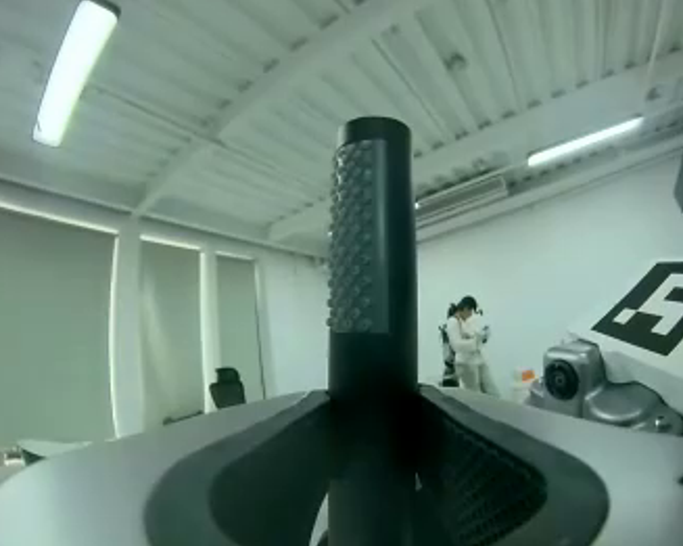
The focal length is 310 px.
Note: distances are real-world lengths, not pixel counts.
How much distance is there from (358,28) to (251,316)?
353.2cm

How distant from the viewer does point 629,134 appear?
2.56 meters

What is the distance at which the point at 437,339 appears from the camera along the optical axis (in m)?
4.21

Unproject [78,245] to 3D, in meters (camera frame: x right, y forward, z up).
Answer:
(-2.565, 2.597, 0.188)

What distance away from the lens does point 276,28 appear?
4.739ft

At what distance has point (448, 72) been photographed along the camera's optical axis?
184.1cm

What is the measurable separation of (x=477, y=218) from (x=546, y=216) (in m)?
0.90

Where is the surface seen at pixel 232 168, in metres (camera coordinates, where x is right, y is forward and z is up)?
(-1.029, 2.766, 0.957)

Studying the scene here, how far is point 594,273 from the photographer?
10.179 ft

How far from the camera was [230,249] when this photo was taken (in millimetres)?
3999

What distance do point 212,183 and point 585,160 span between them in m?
4.37

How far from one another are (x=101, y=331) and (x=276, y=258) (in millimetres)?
2466

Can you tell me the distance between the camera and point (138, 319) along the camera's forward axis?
2957 millimetres

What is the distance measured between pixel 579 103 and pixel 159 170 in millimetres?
3806

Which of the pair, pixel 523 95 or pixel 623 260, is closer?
pixel 523 95

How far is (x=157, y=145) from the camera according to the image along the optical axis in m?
2.28

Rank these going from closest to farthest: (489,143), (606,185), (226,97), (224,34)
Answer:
(224,34), (226,97), (489,143), (606,185)

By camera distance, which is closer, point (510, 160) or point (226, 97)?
point (226, 97)

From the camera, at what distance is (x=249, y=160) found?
261.0 centimetres

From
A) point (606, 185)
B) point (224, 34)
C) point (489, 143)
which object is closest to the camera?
point (224, 34)

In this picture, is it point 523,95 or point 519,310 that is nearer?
point 523,95

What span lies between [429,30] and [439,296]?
336.2 centimetres

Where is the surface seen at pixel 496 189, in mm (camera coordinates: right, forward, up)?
(1755, 3227, 923)
